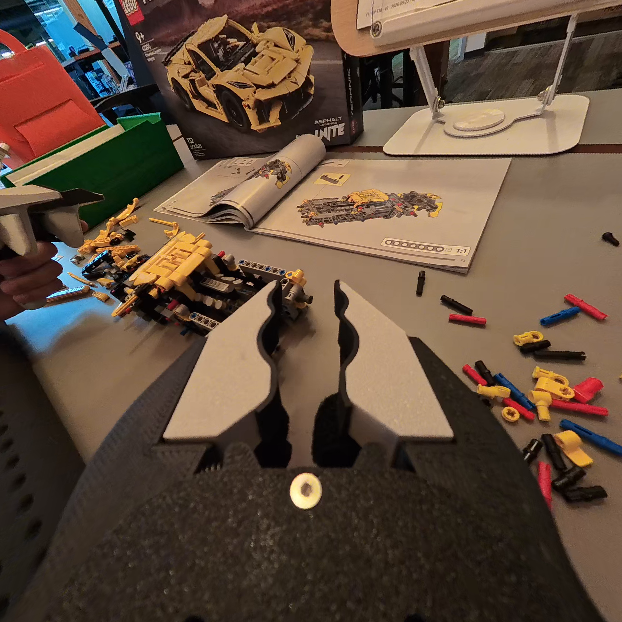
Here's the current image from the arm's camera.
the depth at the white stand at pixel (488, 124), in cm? 34.6 cm.
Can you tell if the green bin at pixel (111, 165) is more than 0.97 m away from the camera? No.
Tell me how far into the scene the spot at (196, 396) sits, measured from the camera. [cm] 7.2 cm.
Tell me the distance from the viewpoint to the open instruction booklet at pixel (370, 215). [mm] 303 mm.
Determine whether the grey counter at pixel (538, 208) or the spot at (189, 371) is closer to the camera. The spot at (189, 371).
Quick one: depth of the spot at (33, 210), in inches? 11.3 in.
